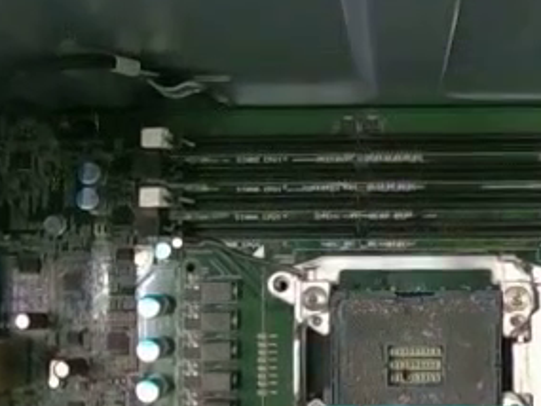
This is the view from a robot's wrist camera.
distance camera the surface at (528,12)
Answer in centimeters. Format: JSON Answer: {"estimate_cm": 17.6}
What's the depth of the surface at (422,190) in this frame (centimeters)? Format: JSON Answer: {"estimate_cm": 26.0}
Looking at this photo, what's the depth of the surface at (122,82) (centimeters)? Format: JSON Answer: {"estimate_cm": 25.3}
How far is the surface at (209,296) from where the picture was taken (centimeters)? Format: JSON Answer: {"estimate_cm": 26.5}
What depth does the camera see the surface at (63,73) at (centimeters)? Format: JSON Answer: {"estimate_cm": 23.3}
